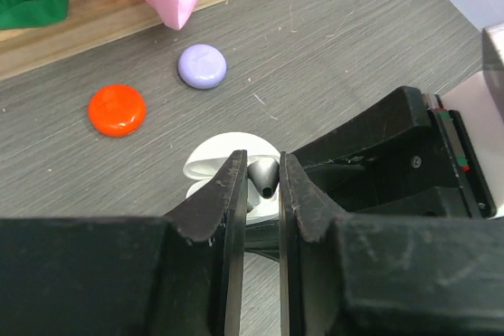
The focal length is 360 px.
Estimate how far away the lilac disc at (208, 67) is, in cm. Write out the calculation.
True span: about 4.8 cm
Opposite edges: (178, 67), (226, 67)
Span in pixels = 226 - 178 = 48 px
Depth = focal length * true span / span in pixels = 360 * 4.8 / 48 = 36.0 cm
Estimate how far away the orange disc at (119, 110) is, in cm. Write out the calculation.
True span: about 4.8 cm
Opposite edges: (88, 110), (145, 110)
Span in pixels = 145 - 88 = 57 px
Depth = focal length * true span / span in pixels = 360 * 4.8 / 57 = 30.3 cm
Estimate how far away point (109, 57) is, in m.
0.35
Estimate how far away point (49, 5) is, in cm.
28.7
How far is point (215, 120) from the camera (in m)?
0.36
